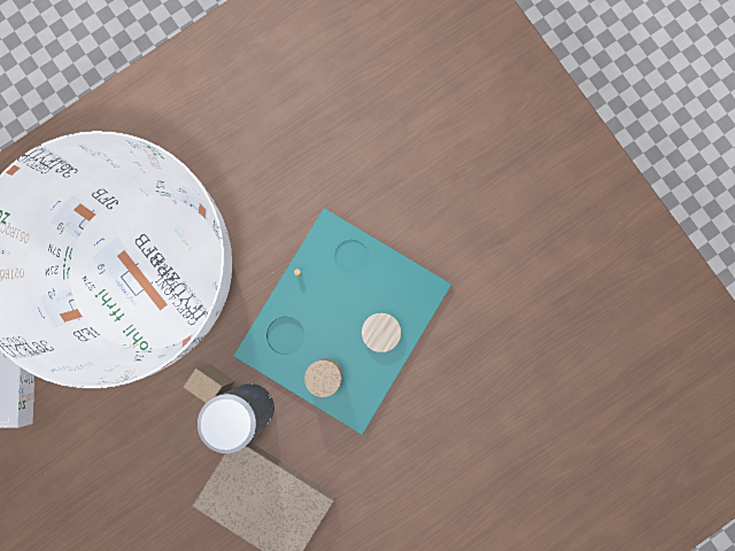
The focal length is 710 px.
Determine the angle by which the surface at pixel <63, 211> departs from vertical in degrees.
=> 16°
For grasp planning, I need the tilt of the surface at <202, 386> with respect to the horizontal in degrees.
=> 0°
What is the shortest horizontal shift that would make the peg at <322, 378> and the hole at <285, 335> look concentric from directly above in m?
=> 0.06 meters
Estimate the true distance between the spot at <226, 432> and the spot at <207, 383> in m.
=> 0.08 meters
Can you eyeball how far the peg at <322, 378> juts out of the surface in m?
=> 0.05 meters
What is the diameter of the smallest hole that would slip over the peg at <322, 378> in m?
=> 0.04 meters
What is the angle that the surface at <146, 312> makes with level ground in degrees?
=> 0°
